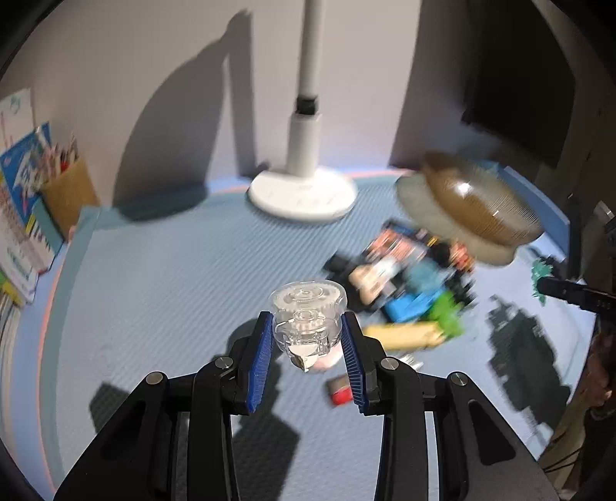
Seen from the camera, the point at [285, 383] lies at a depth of 167 millimetres.
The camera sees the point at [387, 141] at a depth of 439 millimetres.
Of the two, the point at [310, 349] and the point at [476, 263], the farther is the point at [476, 263].
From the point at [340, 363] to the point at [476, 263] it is 255 millimetres.
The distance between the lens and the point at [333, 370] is 177 millimetres.
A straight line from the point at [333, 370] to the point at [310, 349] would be 81 millimetres long.
